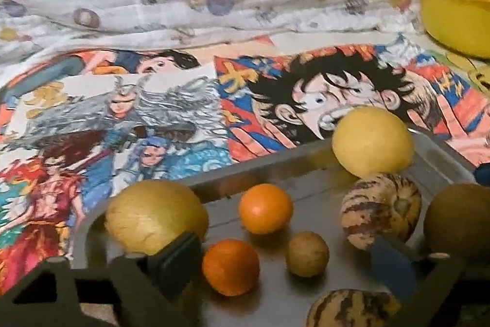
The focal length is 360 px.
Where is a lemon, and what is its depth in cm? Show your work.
Location: (372, 142)
Endpoints: (331, 147), (411, 135)
Size in pixels = √((411 − 331)² + (147 − 135)²) = 81 px
True size ≈ 6.2 cm
Distance = focal length × true size ÷ size in pixels = 360 × 6.2 ÷ 81 = 27.6 cm
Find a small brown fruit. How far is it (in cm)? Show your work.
Location: (307, 254)
Endpoints: (307, 231), (307, 280)
Size in pixels = 280 − 231 = 49 px
True size ≈ 3.0 cm
Distance = focal length × true size ÷ size in pixels = 360 × 3.0 ÷ 49 = 22.0 cm
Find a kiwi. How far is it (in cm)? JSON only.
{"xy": [469, 222], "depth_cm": 19.0}
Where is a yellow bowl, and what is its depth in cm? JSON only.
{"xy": [475, 22], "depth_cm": 41.8}
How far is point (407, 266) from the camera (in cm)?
10.9
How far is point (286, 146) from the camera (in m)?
0.317
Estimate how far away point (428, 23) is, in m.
0.493
